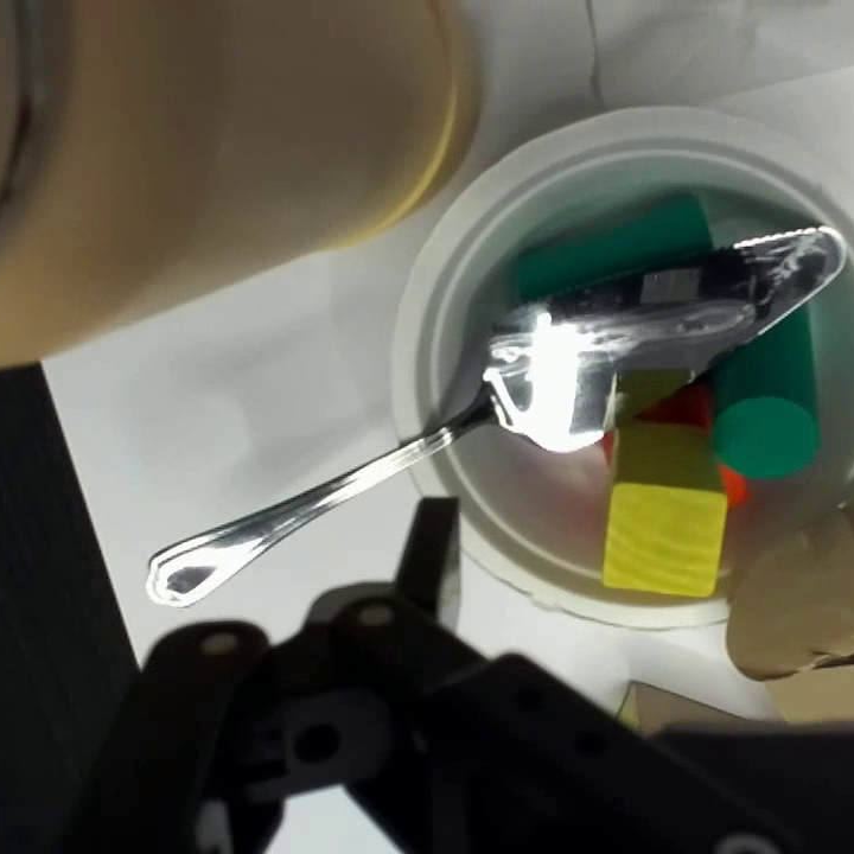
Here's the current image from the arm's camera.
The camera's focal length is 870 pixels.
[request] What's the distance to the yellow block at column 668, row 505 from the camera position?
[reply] around 21.7 cm
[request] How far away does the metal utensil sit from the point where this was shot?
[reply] around 25.4 cm
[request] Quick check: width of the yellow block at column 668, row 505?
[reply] around 2.9 cm
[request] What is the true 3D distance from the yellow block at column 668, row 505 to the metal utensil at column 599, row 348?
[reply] around 5.8 cm
